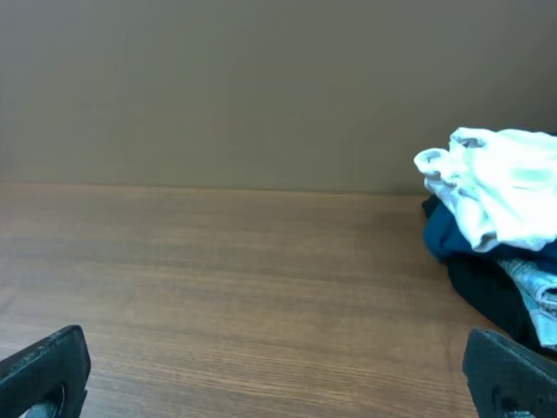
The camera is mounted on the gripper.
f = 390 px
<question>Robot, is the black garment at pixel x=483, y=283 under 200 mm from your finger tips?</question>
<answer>No</answer>
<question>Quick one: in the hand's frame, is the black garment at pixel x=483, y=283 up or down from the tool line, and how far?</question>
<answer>151 mm down</answer>
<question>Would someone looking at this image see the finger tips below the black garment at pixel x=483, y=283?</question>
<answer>Yes</answer>
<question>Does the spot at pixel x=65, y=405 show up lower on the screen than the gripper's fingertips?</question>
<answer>Yes</answer>
